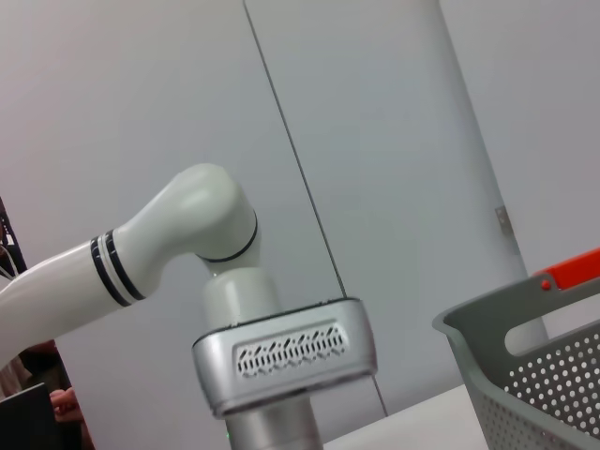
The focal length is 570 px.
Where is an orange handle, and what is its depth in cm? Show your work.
Pixel: (576, 271)
Edges: (568, 260), (578, 284)
Apparent size = √((578 - 568)² + (284 - 260)²) = 26 px
Actual size ≈ 2.4 cm
Depth = focal length × actual size / apparent size = 570 × 2.4 / 26 = 52.6 cm
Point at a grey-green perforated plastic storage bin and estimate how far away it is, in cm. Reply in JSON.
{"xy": [536, 398], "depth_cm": 51.6}
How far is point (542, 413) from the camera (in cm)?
34.0
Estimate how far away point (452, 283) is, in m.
0.85
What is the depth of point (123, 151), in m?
0.78
